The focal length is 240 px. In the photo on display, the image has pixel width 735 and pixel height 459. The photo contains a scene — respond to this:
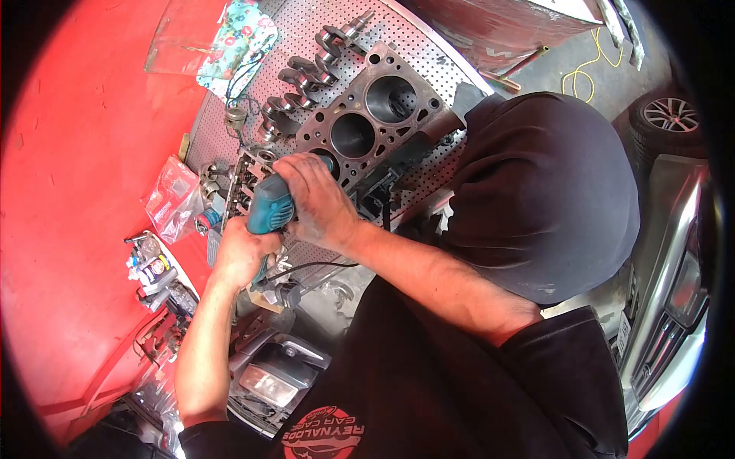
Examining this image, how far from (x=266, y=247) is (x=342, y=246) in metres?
0.099

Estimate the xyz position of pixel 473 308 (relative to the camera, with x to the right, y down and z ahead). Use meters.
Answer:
(0.115, 0.072, 0.212)

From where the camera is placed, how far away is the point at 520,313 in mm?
182

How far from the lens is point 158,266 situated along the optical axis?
2.431 ft

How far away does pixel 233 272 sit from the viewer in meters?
0.252

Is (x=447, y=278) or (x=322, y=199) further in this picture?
(x=322, y=199)

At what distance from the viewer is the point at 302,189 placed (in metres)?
0.269

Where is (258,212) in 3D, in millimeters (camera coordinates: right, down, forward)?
(-117, -29, 257)

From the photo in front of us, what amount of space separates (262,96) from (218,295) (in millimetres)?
611

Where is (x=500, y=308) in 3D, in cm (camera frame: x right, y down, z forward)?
(13.8, 7.0, 19.4)

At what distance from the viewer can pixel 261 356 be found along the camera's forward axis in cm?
140.6

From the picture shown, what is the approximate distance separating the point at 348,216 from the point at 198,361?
0.285 metres

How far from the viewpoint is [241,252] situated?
251 millimetres

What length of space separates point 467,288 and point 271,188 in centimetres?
23.8

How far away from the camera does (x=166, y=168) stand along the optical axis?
71.9cm

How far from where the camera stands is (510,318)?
7.24 inches

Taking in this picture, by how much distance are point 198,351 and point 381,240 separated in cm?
28.0

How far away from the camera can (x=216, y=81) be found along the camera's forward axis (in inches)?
21.63

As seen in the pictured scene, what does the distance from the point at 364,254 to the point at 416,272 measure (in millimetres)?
72
